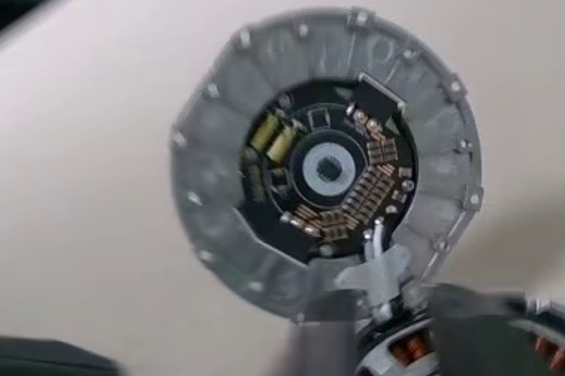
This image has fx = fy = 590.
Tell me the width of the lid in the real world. 3.0 in.
